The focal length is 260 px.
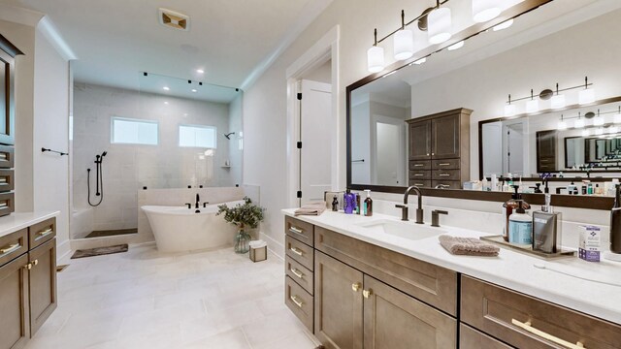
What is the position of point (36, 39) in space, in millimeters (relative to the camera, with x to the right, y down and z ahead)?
(-2934, -1449, 2754)

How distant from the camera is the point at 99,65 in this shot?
12.4ft

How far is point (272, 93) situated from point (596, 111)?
3.25 m

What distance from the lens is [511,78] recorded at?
1227 mm

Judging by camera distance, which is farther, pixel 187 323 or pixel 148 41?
pixel 148 41

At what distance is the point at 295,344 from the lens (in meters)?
1.72

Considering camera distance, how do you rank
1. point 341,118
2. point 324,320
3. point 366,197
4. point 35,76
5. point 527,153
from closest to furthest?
point 527,153
point 324,320
point 366,197
point 341,118
point 35,76

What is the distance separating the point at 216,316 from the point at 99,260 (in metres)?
2.36

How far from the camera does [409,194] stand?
1.71 m

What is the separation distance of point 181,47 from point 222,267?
9.16 feet

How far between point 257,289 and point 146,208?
225cm

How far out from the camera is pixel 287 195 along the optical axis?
3182mm

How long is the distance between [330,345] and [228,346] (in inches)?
27.8

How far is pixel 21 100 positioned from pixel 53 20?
899mm

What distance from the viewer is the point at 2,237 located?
1.36 metres

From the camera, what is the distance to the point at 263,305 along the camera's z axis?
2219 millimetres

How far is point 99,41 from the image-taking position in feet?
10.2

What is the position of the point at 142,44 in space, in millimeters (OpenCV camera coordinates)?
(-2071, -1605, 3164)

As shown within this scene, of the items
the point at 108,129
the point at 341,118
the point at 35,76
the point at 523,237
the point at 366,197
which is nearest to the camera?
the point at 523,237

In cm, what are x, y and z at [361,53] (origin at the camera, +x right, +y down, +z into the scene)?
(40, -96, 204)

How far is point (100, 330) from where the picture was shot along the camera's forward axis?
6.12 feet

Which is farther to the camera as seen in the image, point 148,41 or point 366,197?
point 148,41

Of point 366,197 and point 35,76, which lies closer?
point 366,197
